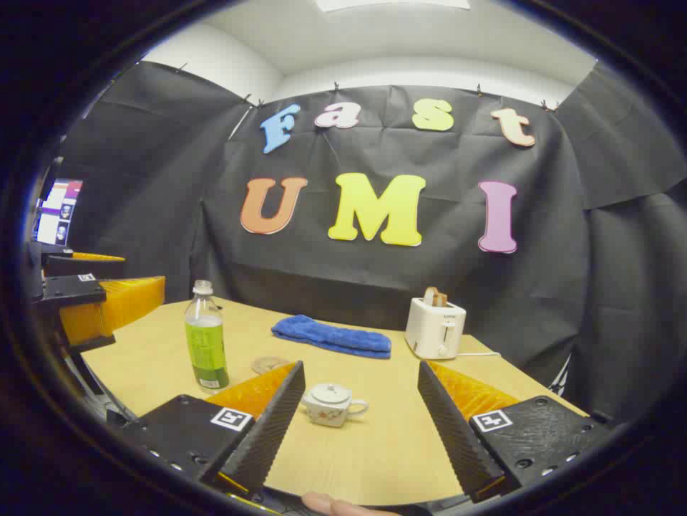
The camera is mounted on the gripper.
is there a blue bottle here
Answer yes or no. no
